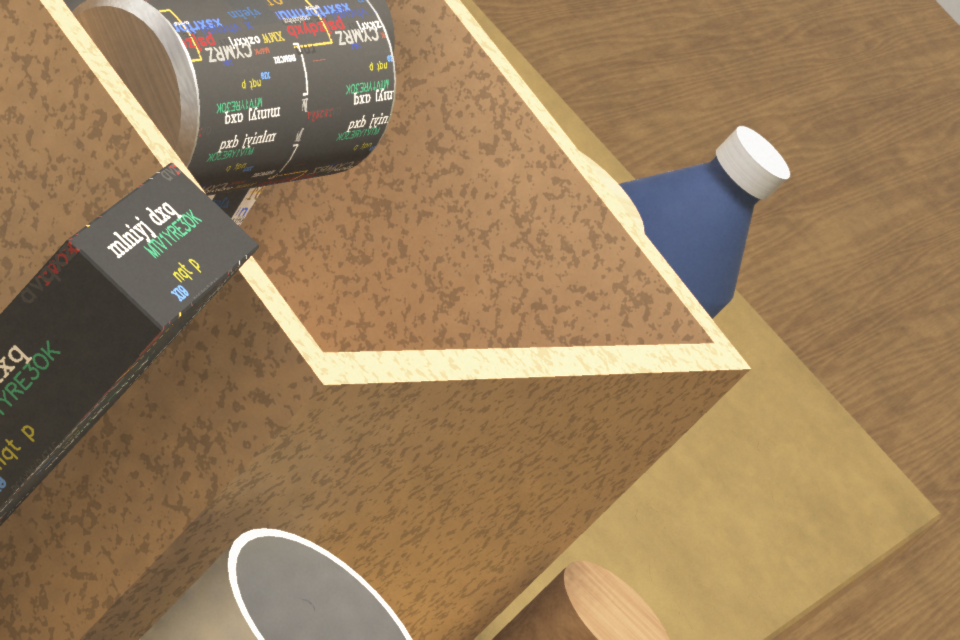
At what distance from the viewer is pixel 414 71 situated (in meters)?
1.467

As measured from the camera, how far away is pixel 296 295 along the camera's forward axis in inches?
58.91

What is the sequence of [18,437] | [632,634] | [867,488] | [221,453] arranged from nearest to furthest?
[18,437], [221,453], [632,634], [867,488]

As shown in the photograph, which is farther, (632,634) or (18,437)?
(632,634)

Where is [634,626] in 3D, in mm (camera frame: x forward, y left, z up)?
(1459, -61, -122)

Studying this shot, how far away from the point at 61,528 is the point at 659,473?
56.9 centimetres

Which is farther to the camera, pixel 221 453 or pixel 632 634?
pixel 632 634

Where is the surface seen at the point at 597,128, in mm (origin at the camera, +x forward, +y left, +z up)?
(4403, -141, 229)

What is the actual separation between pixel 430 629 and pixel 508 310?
0.424 feet

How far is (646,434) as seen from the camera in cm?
139.2

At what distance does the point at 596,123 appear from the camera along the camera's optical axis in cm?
441.3

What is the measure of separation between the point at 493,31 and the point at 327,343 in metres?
0.531

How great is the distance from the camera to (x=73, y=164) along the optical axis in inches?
47.13

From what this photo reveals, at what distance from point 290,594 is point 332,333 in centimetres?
29.2

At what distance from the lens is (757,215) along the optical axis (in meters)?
4.575

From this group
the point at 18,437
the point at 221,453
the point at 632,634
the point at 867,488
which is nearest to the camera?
the point at 18,437

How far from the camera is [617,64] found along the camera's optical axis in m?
4.613

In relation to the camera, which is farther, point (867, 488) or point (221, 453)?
point (867, 488)

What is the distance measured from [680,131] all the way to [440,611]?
321.6cm

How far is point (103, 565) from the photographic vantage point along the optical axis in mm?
1192

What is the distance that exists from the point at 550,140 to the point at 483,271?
2.34 inches

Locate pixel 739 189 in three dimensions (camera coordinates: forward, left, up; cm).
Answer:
(153.6, -10.8, 5.4)

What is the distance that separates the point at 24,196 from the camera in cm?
120.7
